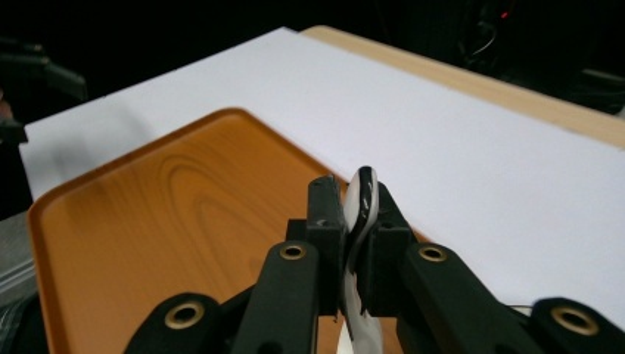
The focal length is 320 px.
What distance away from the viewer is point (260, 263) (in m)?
0.28

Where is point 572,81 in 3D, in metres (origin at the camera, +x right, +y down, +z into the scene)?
(1.045, -0.381, 1.275)

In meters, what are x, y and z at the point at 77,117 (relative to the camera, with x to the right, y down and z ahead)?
(-0.371, -0.094, 0.503)

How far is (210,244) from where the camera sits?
0.30 meters

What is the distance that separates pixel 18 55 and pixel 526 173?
1.742 feet

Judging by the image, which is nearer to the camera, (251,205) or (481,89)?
(251,205)

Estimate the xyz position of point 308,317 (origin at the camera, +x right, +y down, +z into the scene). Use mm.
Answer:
(-1, 23, 52)

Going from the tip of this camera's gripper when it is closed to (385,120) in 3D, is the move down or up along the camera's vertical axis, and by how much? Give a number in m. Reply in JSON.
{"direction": "up", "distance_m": 0.079}

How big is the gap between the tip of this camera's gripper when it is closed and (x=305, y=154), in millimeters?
249

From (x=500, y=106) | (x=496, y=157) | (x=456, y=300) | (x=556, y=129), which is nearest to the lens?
(x=456, y=300)

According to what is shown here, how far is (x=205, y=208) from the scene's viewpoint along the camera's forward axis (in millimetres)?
330

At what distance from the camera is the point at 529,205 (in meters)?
0.29

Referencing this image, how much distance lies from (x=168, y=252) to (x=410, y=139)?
286 mm

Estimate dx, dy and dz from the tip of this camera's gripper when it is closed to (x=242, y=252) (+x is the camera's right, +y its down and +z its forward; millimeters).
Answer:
(-71, 61, 174)

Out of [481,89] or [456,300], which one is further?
[481,89]

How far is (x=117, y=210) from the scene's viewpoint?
0.34 meters

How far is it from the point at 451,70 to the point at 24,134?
22.16 inches

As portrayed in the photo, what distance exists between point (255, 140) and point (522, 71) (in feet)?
5.21

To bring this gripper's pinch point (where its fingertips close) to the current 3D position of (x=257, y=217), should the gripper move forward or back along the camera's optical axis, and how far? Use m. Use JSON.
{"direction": "forward", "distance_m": 0.201}

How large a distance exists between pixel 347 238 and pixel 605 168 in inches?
14.49

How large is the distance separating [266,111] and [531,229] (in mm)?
342

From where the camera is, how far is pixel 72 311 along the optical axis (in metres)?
0.26

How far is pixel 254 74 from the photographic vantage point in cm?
54.5

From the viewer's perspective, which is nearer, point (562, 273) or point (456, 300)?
point (456, 300)

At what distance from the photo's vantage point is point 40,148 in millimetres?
449

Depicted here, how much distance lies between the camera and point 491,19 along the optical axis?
153.4 cm

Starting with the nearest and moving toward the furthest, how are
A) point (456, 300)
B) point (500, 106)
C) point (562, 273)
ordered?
point (456, 300), point (562, 273), point (500, 106)
